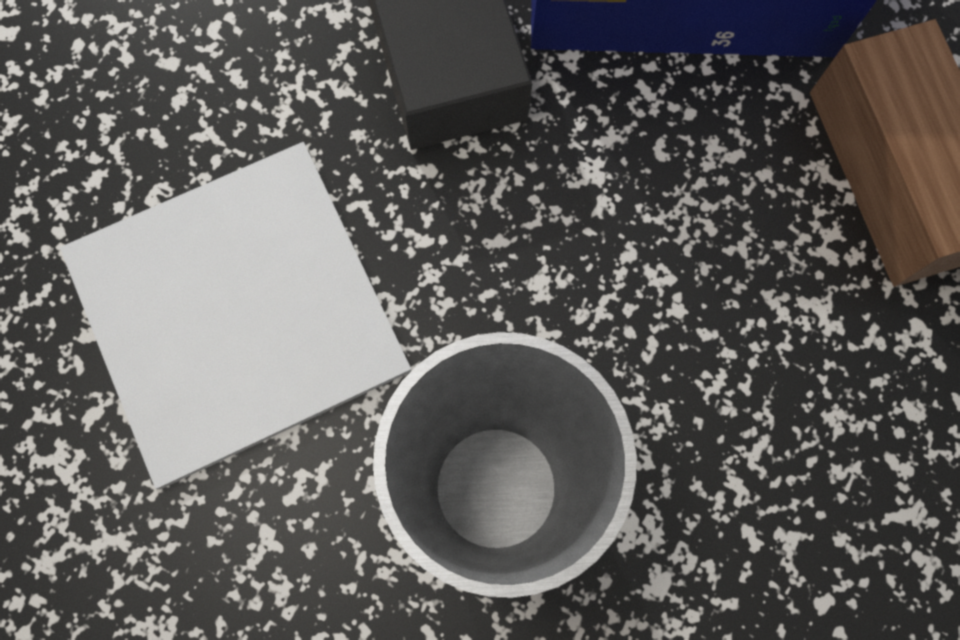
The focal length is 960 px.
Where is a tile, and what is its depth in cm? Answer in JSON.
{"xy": [232, 314], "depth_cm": 36.5}
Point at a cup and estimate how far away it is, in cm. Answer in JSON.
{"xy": [504, 464], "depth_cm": 35.3}
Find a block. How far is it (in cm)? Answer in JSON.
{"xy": [899, 144], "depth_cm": 34.9}
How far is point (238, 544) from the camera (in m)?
0.349
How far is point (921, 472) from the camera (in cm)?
35.7
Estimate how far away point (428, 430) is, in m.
0.303
